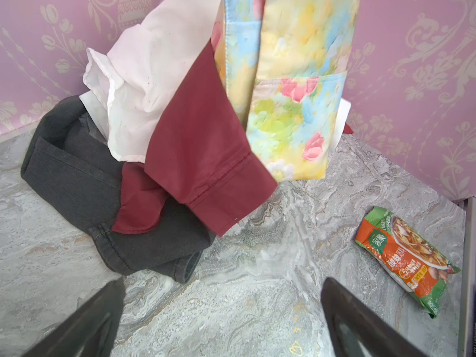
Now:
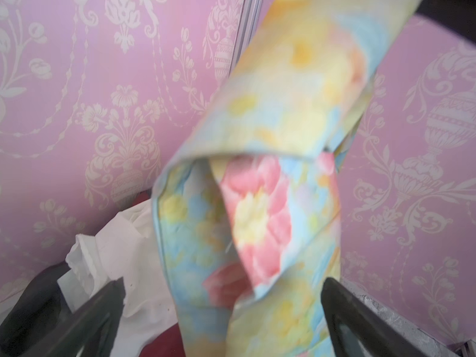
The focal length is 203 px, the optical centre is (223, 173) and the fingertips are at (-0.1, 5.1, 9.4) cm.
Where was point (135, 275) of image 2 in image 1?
[150, 73]
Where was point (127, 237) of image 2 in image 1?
[138, 39]
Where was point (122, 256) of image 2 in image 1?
[135, 59]
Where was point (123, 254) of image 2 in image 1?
[136, 57]
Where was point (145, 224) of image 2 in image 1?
[155, 24]
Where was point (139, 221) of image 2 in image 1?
[149, 22]
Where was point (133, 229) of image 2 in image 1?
[144, 30]
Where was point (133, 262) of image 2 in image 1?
[147, 60]
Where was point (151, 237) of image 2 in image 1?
[164, 35]
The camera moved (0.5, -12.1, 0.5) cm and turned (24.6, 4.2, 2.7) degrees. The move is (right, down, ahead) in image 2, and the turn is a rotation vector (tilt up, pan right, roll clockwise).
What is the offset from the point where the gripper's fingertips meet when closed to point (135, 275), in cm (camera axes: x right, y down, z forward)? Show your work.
In image 1: (150, 73)
Lens distortion: small, but non-square pixels can throw off triangulation
Depth: about 28.7 cm
Right of the camera: about -12.4 cm
Down from the camera: about 13.4 cm
Offset = (right, down, depth) - fingertips = (-12.4, 13.4, 28.7) - (-0.1, 5.1, 9.4) = (-12.3, 8.3, 19.3) cm
Would closing now pinch that exact spot? no
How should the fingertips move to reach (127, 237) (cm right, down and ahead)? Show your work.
In image 1: (138, 39)
Lens distortion: small, but non-square pixels can throw off triangulation
Depth: about 30.6 cm
Right of the camera: about -14.4 cm
Down from the camera: about 9.0 cm
Offset = (right, down, depth) - fingertips = (-14.4, 9.0, 30.6) - (-0.1, 5.1, 9.4) = (-14.3, 3.9, 21.2) cm
Would closing now pinch that exact spot? no
